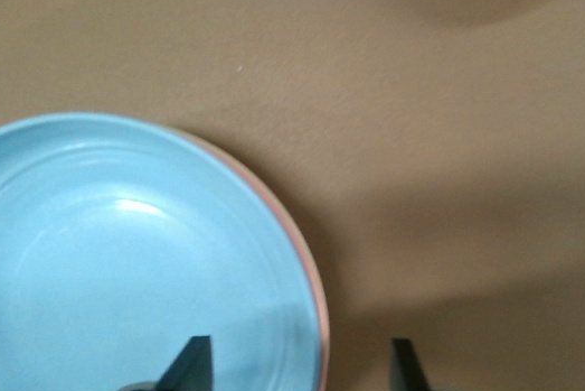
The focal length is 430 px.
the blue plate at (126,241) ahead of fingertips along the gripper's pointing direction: 62 mm.
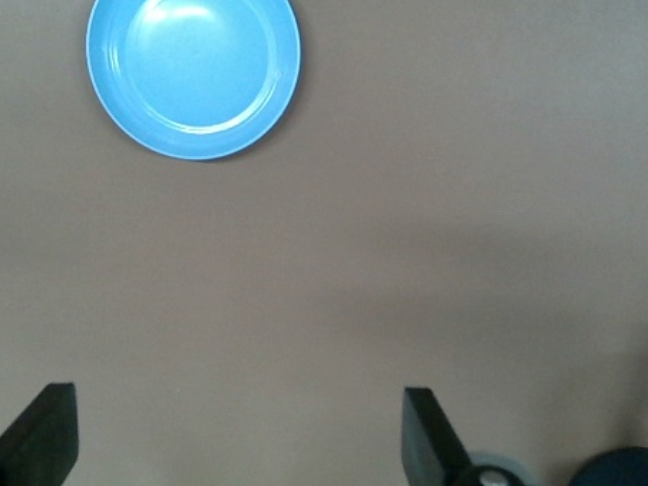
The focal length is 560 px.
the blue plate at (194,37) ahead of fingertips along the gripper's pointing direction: 389 mm.
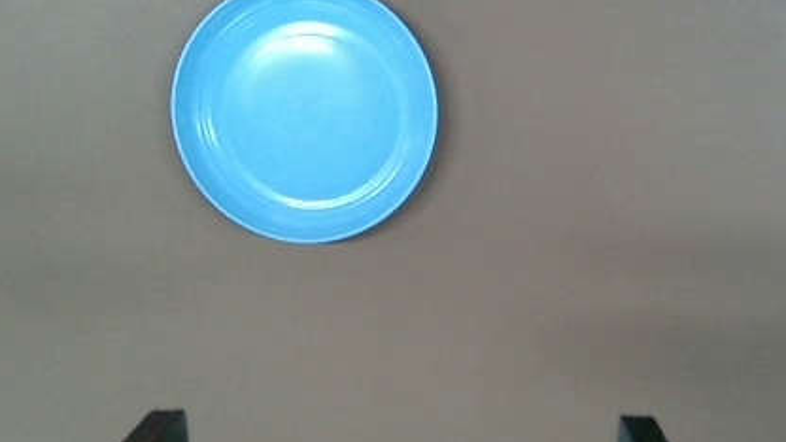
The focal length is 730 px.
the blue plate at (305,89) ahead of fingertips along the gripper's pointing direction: 411 mm.
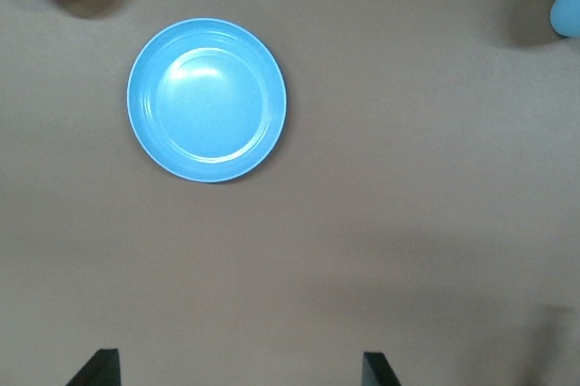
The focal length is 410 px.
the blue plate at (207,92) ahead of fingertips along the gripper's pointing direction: 389 mm.
